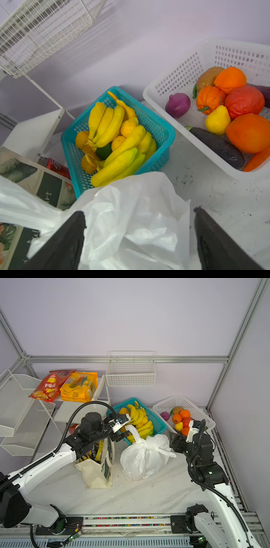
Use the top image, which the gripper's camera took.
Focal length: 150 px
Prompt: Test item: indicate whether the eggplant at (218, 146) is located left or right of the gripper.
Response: Right, that's it.

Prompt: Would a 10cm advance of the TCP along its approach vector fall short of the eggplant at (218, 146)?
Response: Yep

